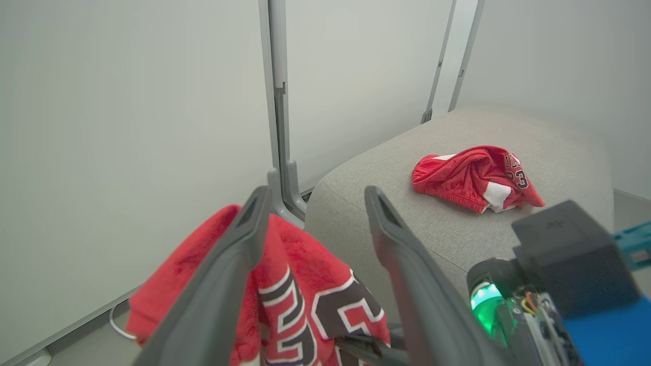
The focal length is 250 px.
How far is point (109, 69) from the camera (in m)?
0.431
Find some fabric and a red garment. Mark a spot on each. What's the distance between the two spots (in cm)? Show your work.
Fabric: at (464, 237), depth ≈ 41.2 cm
Red garment: at (478, 178), depth ≈ 42.6 cm
Offset in the image plane ≈ 10.3 cm
Depth offset = 42.6 - 41.2 = 1.4 cm
Total distance = √(offset in the image plane² + depth offset²) = √(10.3² + 1.4²) = 10.4 cm
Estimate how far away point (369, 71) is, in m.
0.972
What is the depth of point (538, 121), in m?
0.950
